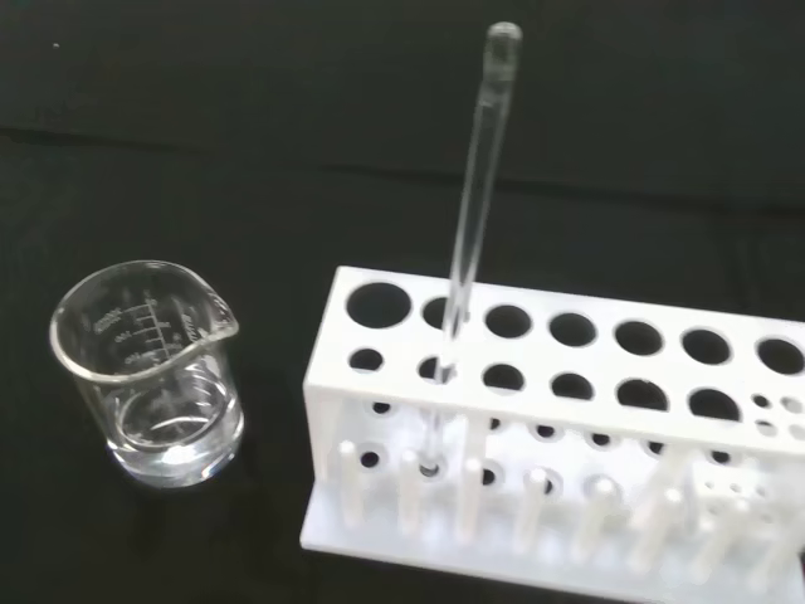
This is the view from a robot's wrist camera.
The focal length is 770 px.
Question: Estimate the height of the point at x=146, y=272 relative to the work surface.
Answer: Roughly 9.2 centimeters.

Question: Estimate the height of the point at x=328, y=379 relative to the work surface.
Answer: Roughly 8.9 centimeters.

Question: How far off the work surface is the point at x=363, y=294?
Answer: Roughly 8.2 centimeters.

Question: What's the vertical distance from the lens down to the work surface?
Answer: Roughly 35.0 centimeters.

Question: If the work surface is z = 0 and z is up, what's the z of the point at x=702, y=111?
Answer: Roughly 0.0 centimeters.

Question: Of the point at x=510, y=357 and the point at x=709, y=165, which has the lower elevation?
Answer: The point at x=709, y=165.

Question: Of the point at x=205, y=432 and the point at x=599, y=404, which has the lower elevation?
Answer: The point at x=205, y=432.

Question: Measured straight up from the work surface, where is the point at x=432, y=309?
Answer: Roughly 8.1 centimeters.

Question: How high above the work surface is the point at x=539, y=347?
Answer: Roughly 8.9 centimeters.

